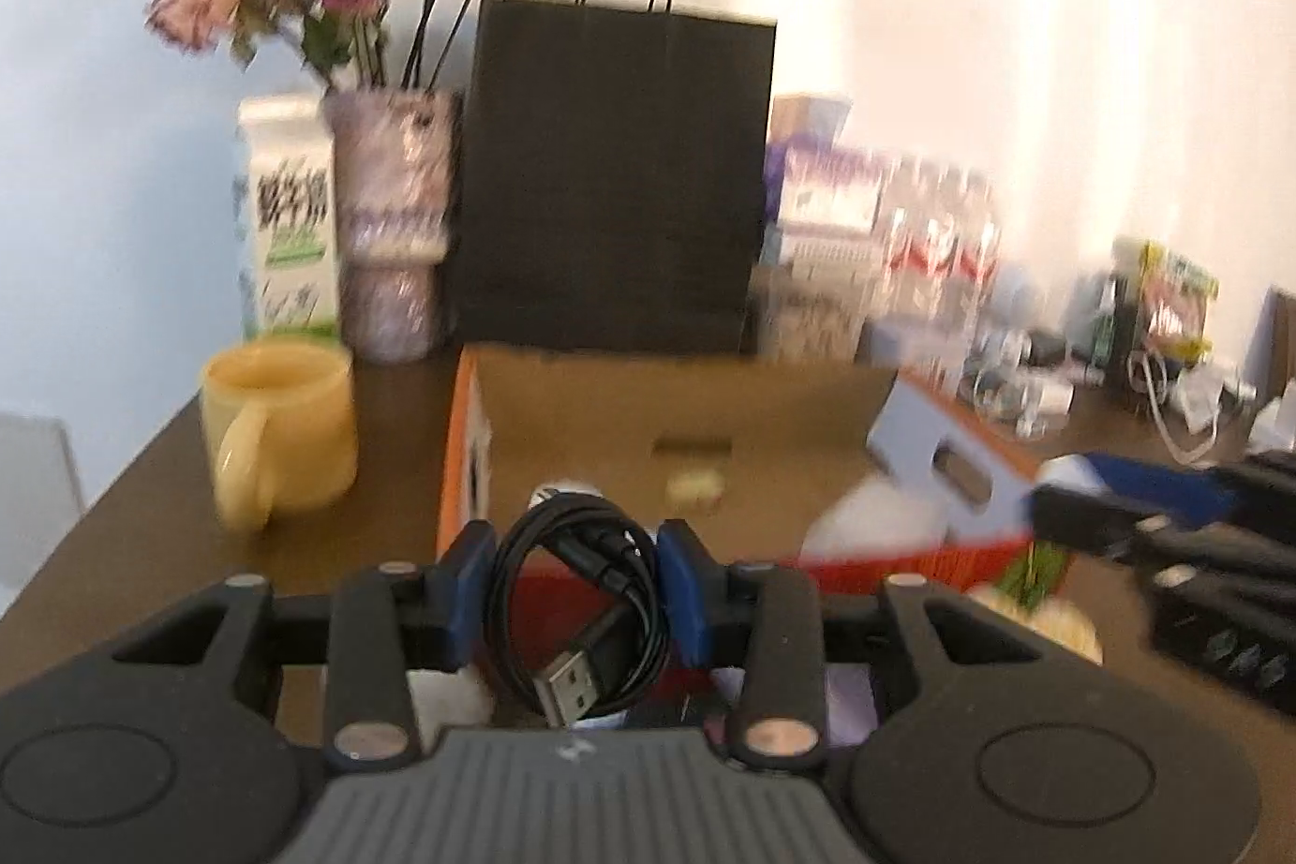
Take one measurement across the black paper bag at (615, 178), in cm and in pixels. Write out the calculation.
Physical span ≈ 25.9 cm
Endpoints: (460, 166), (761, 191)
Apparent span = √((761 − 460)² + (191 − 166)²) = 302 px
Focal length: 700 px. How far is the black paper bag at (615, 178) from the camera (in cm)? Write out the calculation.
Distance = focal length × physical span / apparent span = 700 × 25.9 / 302 = 60.0 cm
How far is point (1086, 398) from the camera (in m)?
0.664
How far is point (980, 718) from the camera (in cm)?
5.7
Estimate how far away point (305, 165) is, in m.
0.514
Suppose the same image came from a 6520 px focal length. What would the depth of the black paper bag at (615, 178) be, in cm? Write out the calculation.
Distance = focal length × physical span / apparent span = 6520 × 25.9 / 302 = 559.2 cm
